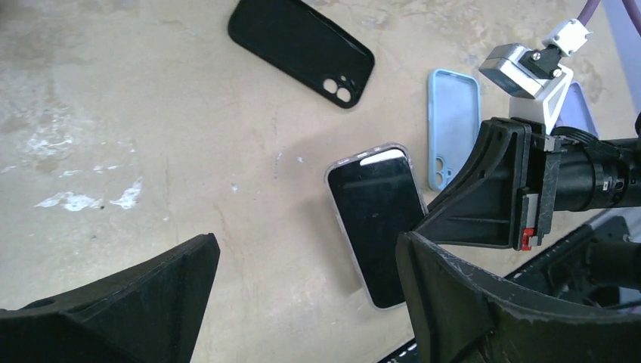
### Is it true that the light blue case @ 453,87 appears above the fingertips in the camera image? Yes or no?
Yes.

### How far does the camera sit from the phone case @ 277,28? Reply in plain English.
About 12.9 inches from the camera.

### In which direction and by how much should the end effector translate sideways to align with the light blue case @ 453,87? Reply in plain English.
6.7 inches right, roughly.

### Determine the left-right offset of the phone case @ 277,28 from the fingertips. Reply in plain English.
1.6 inches left, roughly.

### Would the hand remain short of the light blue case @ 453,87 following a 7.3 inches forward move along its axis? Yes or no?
Yes

